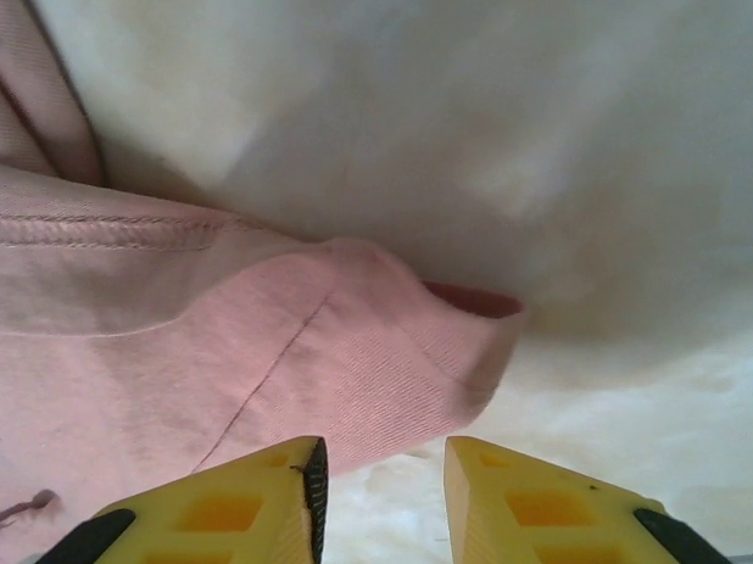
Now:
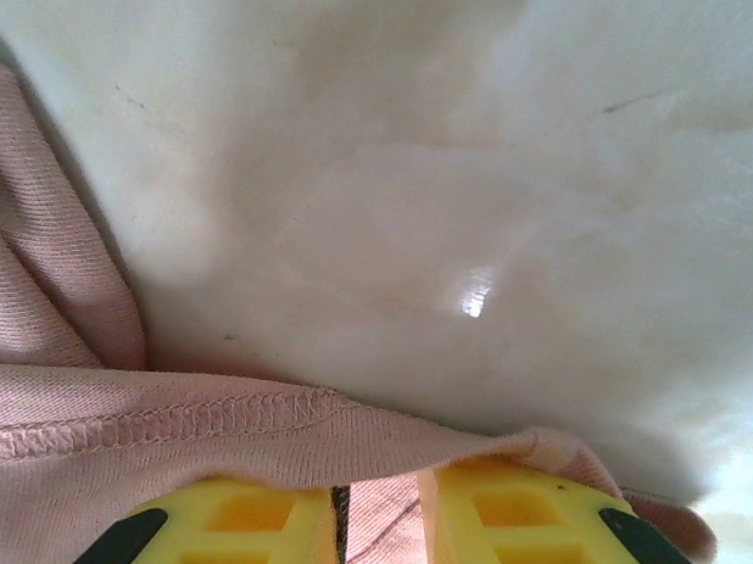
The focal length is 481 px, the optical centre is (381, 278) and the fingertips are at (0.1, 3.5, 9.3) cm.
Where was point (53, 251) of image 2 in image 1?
[14, 64]
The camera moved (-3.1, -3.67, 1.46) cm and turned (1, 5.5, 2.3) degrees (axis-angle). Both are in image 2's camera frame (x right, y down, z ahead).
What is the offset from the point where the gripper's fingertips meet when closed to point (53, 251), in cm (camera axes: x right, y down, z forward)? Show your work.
Match in image 1: (14, 64)
Lens distortion: small
Corrected for the turn = (14, 64) rotated by (-1, -5.5, -2.3) degrees = (-71, 73)
Disparity in y = 73 − 251 = -178 px
Pixels from centre = 73 − 278 = -205 px
Depth = (focal length × move down − pixels from centre × move ahead) ÷ disparity = (481 × (-3.67) − (-205) × 1.46) ÷ (-178) = (-1765.27 − (-299.3)) ÷ (-178) = -1465.97 ÷ (-178) = 8.2 cm
Right of the camera = (x − centre x) × depth ÷ focal length = (53 − 381) × 8.2 ÷ 481 = -5.6 cm
Down from the camera = (y − centre y) × depth ÷ focal length = (251 − 278) × 8.2 ÷ 481 = -0.5 cm
From the fingertips = (right, down, depth) − fingertips = (-5.6, -0.5, 8.2) − (0.1, 3.5, 9.3) = (-5.7, -4.0, -1.1) cm
Between the fingers? no
